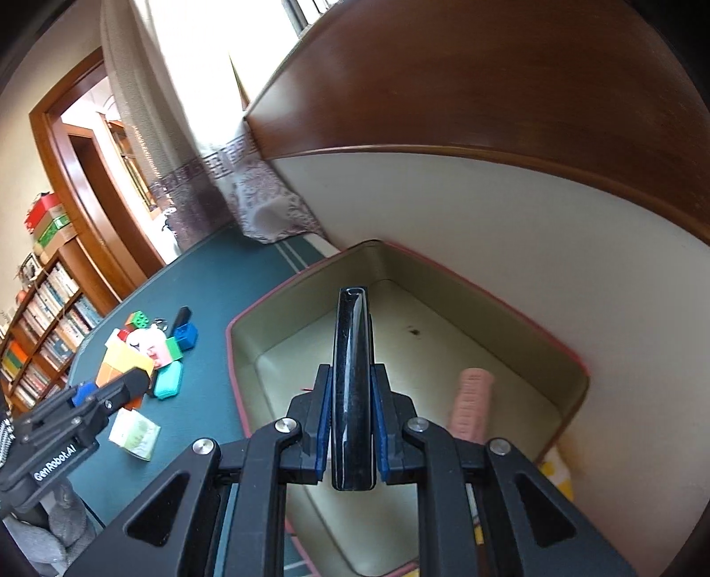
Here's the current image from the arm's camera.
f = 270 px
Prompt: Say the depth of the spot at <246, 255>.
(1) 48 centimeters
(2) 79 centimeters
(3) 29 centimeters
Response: (1)

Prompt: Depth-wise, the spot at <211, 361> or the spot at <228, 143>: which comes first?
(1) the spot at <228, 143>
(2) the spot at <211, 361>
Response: (2)

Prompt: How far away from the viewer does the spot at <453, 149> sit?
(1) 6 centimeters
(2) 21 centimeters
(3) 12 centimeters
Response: (3)

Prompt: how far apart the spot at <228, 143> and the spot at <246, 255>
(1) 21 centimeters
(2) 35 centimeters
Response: (1)

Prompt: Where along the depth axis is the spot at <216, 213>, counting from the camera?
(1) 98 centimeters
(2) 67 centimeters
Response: (2)

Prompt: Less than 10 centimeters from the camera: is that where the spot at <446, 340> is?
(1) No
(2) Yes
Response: (1)

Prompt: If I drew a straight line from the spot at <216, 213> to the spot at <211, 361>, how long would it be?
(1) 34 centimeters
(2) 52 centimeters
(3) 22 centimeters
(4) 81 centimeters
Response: (2)

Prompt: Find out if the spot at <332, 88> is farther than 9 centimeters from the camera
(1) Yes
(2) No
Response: (1)

